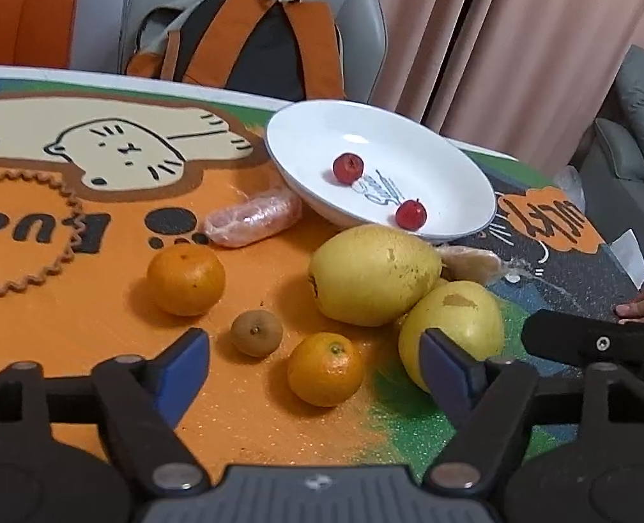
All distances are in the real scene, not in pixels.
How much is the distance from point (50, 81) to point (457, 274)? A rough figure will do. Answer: about 45 centimetres
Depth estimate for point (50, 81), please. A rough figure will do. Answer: about 42 centimetres
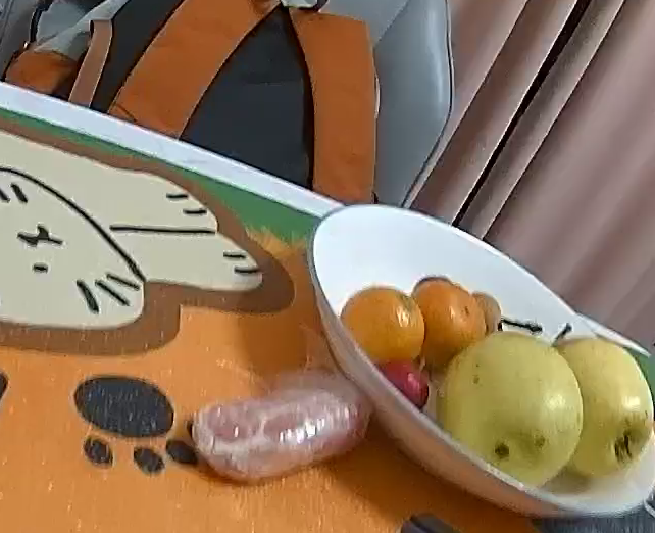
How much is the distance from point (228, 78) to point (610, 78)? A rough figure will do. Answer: about 119 centimetres
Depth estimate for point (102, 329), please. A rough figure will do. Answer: about 29 centimetres
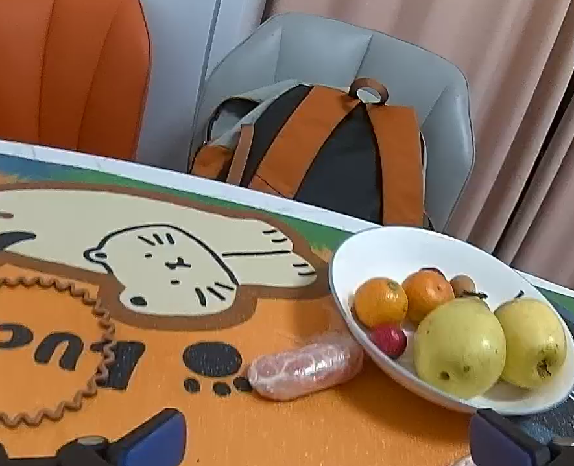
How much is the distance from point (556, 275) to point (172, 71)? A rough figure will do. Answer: about 155 centimetres
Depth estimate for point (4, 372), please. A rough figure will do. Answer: about 24 centimetres
